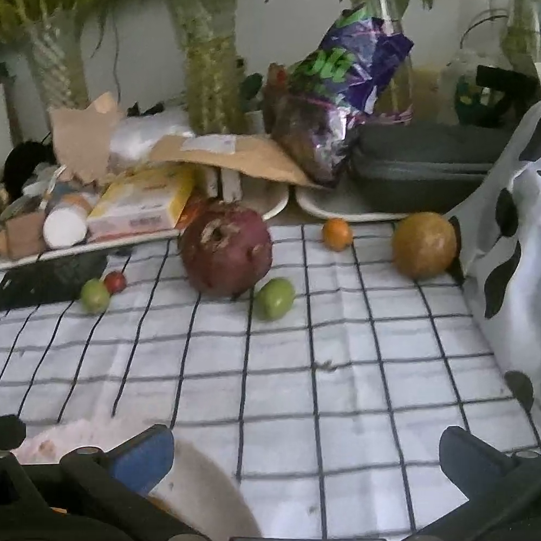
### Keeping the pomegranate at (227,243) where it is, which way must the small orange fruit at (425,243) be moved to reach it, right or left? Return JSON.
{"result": "left"}

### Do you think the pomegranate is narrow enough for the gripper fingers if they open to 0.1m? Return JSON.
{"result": true}

